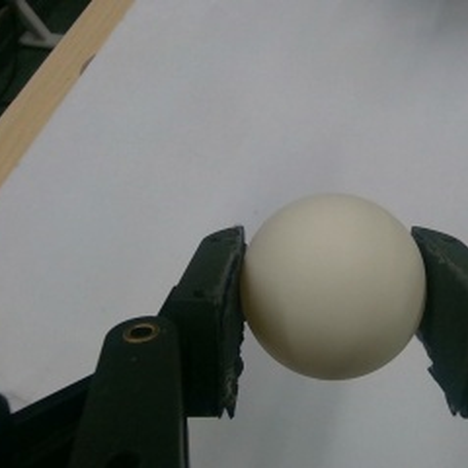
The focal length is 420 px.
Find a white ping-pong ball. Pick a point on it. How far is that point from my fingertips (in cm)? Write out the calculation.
Where the fingertips would meet: pixel (326, 262), depth ≈ 11.4 cm
White ping-pong ball: pixel (332, 272), depth ≈ 8.3 cm
Forward = object depth - fingertip depth = 8.3 - 11.4 = -3.1 cm
Right of the fingertips ≈ -0.1 cm
Down from the fingertips ≈ 0.0 cm
Straight-line distance = √(forward² + right² + down²) = √((-3.1)² + (-0.1)² + 0.0²) = 3.1 cm
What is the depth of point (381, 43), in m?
0.368
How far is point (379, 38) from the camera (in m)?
0.372
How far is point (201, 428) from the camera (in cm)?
25.0
